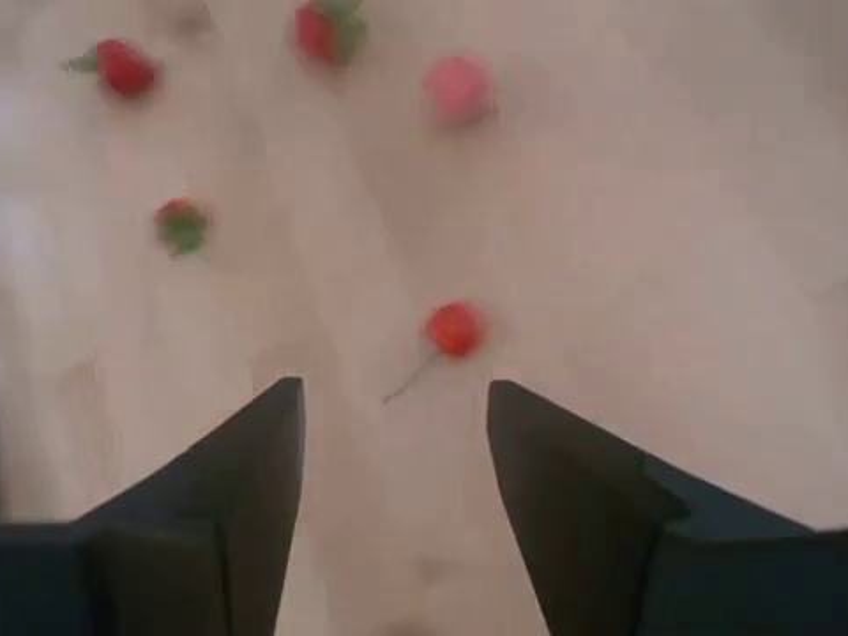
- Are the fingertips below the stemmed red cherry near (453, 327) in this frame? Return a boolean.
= true
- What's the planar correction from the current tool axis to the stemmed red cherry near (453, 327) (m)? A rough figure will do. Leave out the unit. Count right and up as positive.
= [0.03, -0.04]
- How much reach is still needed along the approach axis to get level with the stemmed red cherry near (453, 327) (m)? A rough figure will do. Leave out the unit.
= 0.14
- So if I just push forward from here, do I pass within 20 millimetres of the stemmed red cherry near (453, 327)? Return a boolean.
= false
